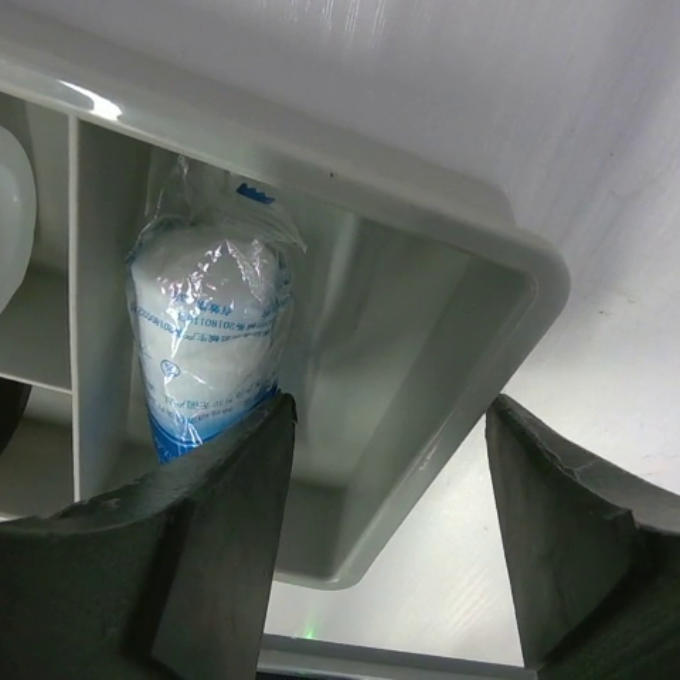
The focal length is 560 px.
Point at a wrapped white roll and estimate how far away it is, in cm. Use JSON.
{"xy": [206, 342], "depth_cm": 11.4}
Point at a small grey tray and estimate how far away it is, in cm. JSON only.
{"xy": [439, 427], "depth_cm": 12.8}
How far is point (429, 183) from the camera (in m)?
0.12
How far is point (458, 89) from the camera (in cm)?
11.1
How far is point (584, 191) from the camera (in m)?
0.12
